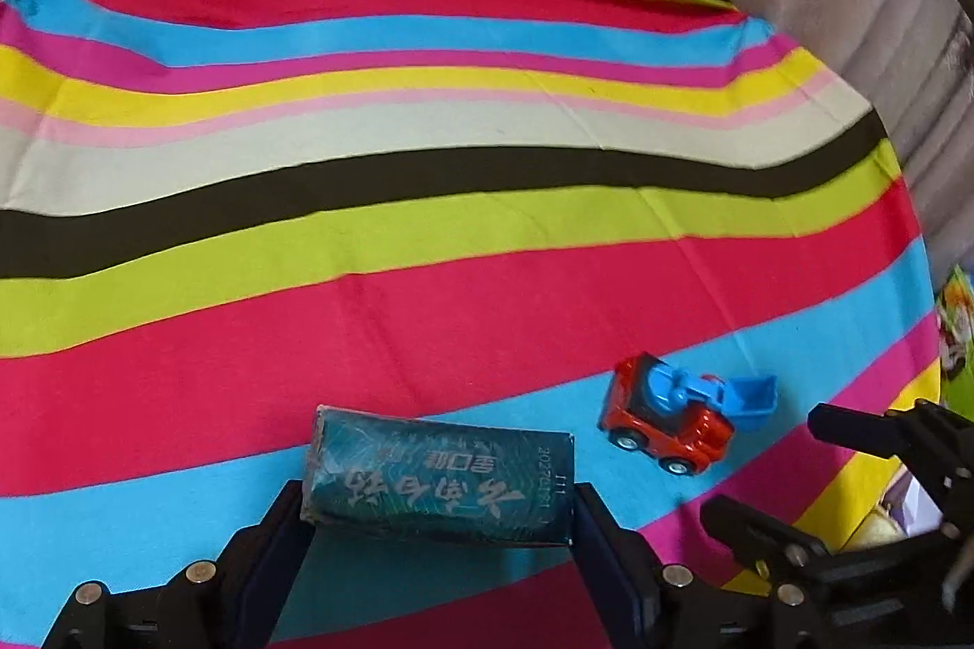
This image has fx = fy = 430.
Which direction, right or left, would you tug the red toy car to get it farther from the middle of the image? right
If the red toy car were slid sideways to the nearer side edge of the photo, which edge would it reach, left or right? right
